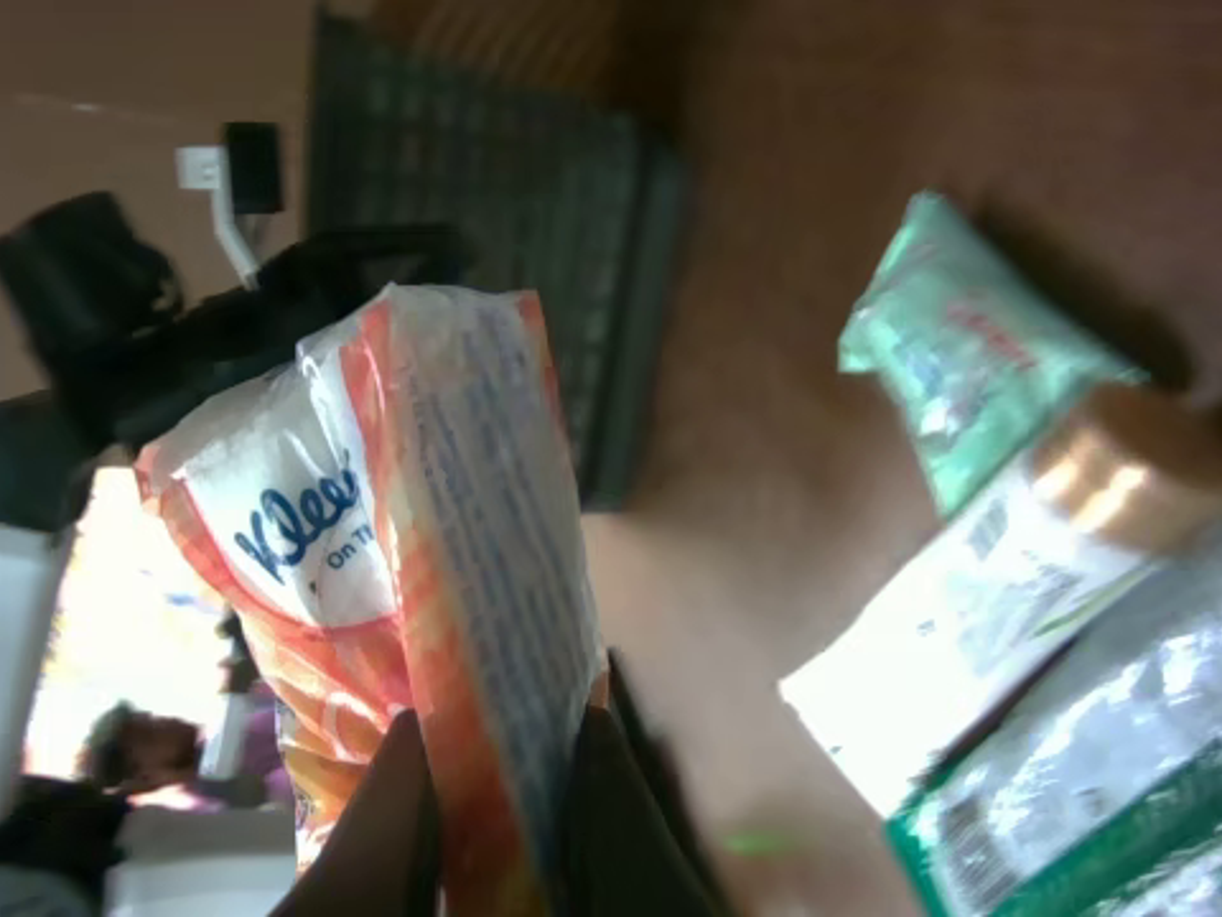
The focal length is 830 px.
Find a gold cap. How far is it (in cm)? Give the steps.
Location: (1141, 472)
Edges: (1090, 534), (1186, 411)
Size in the image = √((1186 - 1090)² + (534 - 411)²) = 156 px
Physical size ≈ 4.4 cm
Depth = focal length × physical size / size in the image = 830 × 4.4 / 156 = 23.4 cm
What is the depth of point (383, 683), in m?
0.099
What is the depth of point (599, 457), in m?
0.699
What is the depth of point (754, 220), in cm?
52.5
